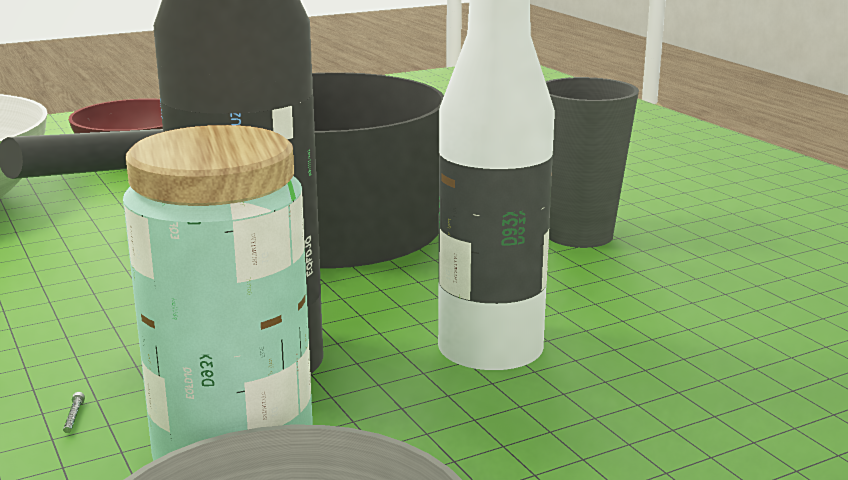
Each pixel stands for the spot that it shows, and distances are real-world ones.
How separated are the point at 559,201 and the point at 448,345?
18.7 cm

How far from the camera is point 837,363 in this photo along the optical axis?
0.580m

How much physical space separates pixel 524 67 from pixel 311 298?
0.163m

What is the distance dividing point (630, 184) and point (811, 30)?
346.1cm

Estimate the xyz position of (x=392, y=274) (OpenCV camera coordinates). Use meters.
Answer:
(-0.021, 0.023, 0.694)

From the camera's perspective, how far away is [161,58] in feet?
1.648

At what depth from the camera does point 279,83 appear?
50.0 cm

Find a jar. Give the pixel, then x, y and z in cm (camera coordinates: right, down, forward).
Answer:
(218, 282), at (-8.3, 1.7, 42.4)

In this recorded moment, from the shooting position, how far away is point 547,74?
123.7cm

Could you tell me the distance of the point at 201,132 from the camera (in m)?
0.460

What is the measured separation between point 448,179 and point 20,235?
371 millimetres

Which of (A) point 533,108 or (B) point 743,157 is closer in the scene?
(A) point 533,108

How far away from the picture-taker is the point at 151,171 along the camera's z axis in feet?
1.362

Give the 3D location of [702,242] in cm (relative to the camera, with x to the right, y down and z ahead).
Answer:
(19.8, 0.2, 74.6)

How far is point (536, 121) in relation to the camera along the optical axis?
0.528 meters

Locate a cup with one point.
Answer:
(588, 157)

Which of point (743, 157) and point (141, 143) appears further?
point (743, 157)

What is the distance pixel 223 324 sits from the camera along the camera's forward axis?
0.432 metres

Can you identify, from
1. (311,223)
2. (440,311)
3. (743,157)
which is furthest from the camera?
(743,157)
